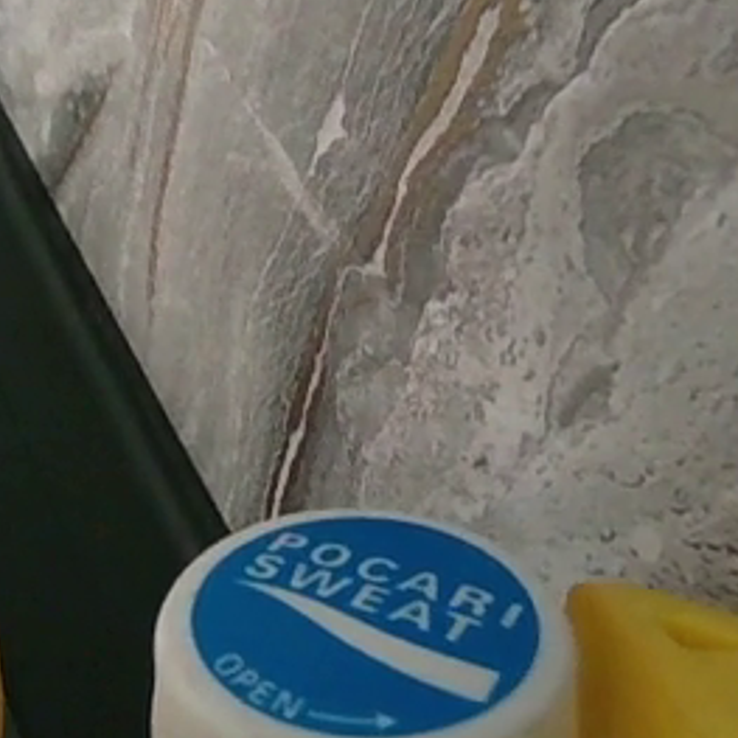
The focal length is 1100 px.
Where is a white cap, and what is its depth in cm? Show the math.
Location: (366, 677)
Opposite edges: (155, 707), (571, 707)
Size in pixels = 571 − 155 = 416 px
Actual size ≈ 2.9 cm
Distance = focal length × actual size / size in pixels = 1100 × 2.9 / 416 = 7.7 cm
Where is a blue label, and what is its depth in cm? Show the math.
Location: (349, 624)
Opposite edges: (192, 627), (540, 627)
Size in pixels = 540 − 192 = 348 px
Actual size ≈ 2.5 cm
Distance = focal length × actual size / size in pixels = 1100 × 2.5 / 348 = 7.9 cm
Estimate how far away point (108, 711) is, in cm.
14.7
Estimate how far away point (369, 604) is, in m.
0.081
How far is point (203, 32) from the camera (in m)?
0.150
